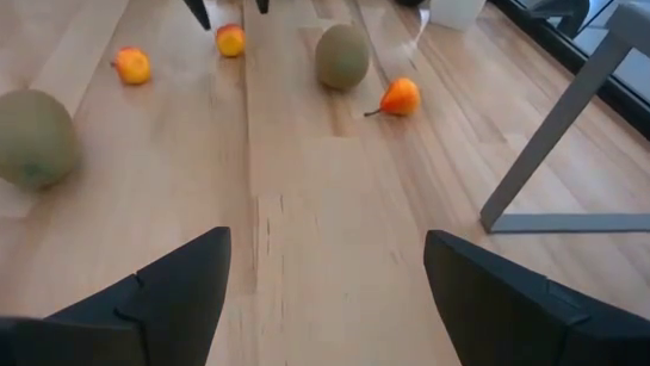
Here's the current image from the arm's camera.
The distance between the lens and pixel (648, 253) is 29 centimeters.
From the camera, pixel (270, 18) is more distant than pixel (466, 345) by 38 centimeters.
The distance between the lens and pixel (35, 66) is 34 centimeters.
